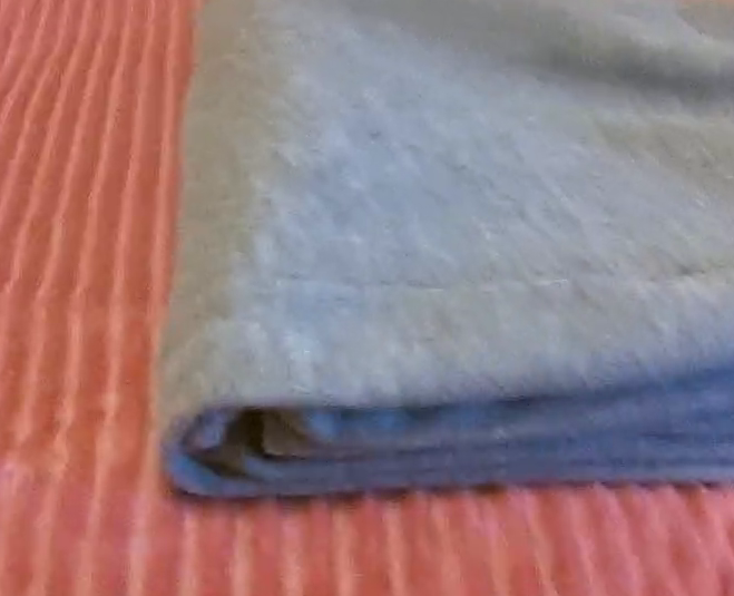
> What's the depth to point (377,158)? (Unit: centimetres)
21.2 centimetres.
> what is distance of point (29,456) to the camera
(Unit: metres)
0.213 metres.
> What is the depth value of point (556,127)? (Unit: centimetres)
25.0 centimetres.
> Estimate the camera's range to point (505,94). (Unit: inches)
10.1 inches.
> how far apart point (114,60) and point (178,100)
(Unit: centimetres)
6.4 centimetres.
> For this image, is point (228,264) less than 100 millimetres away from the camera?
No.
